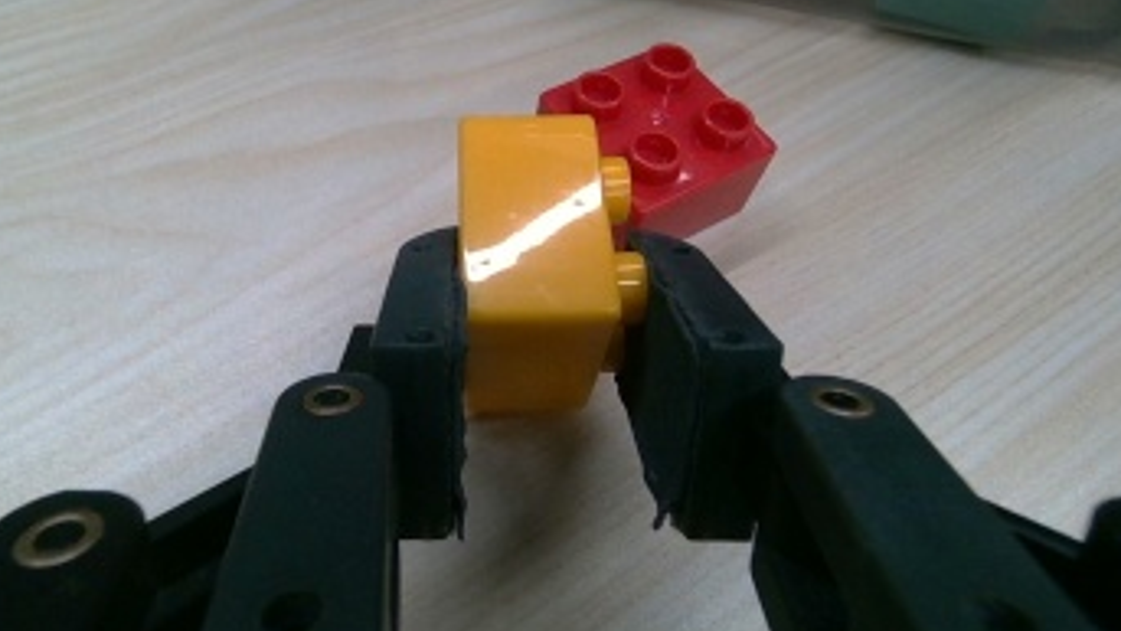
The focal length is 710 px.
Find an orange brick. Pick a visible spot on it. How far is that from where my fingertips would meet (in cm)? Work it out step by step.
Where the fingertips would meet: pixel (543, 302), depth ~ 11.4 cm
Orange brick: pixel (534, 256), depth ~ 8.4 cm
Ahead = object depth - fingertip depth = 8.4 - 11.4 = -3.0 cm
Right of the fingertips ~ -0.4 cm
Down from the fingertips ~ -0.7 cm
Distance = sqrt(ahead**2 + right**2 + down**2) = sqrt((-3.0)**2 + (-0.4)**2 + (-0.7)**2) = 3.1 cm
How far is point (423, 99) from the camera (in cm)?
15.6
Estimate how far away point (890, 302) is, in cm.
13.4
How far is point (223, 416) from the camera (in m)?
0.116
